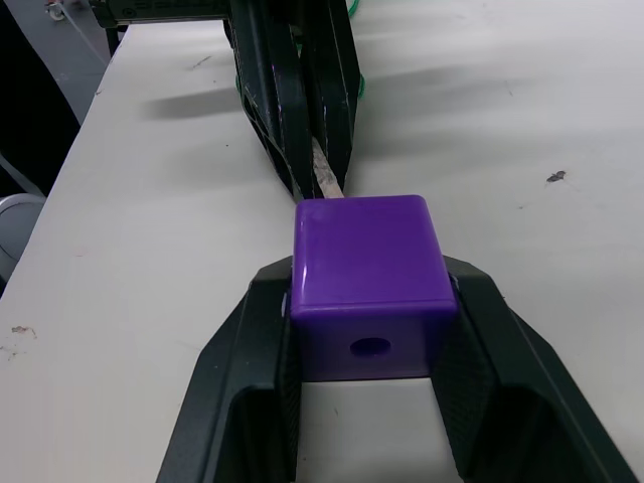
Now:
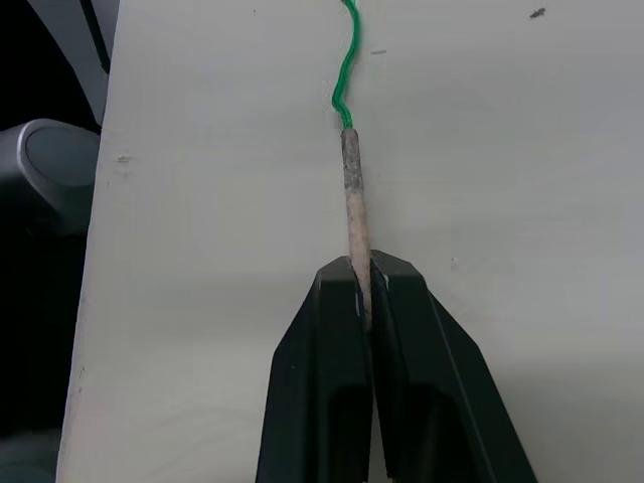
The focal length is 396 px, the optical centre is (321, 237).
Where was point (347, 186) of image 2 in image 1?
moved
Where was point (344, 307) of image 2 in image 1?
on the gripper
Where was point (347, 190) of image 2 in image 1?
moved
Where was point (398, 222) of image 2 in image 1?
hidden
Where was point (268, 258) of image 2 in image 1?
hidden
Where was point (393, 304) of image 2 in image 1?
on the gripper
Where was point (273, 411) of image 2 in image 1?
on the gripper
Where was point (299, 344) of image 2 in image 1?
on the gripper
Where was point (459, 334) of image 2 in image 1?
on the gripper
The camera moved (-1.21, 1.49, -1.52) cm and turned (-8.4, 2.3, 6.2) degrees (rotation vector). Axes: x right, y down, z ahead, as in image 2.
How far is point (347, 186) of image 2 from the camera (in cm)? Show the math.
In image 1: it moved, so can't triangulate
Depth by eye: about 10.2 cm
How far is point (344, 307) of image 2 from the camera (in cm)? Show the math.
In image 1: it moves with the camera, so can't triangulate
Depth by eye: about 7.0 cm
